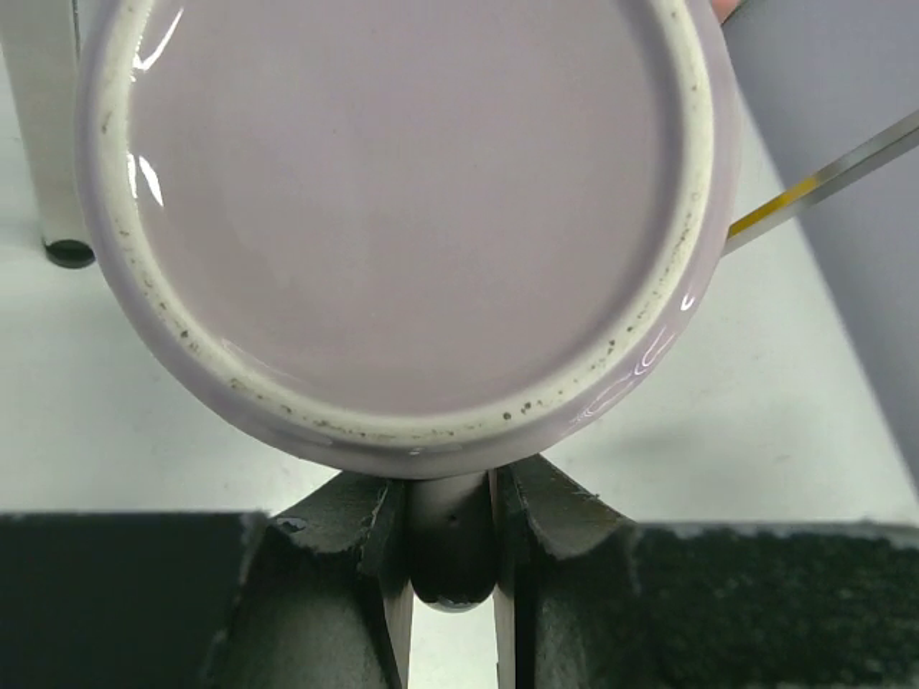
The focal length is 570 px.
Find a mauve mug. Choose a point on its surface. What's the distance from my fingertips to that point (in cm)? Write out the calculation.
Where the fingertips would meet: pixel (460, 418), depth: about 14.9 cm
Mauve mug: pixel (409, 233), depth: about 8.5 cm
Forward = object depth - fingertip depth = 8.5 - 14.9 = -6.4 cm
Right of the fingertips: about -0.8 cm
Down from the fingertips: about -3.6 cm
Straight-line distance = sqrt(forward^2 + right^2 + down^2) = sqrt((-6.4)^2 + (-0.8)^2 + (-3.6)^2) = 7.4 cm
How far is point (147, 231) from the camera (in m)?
0.08
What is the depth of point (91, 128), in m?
0.08
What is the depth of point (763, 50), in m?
0.70
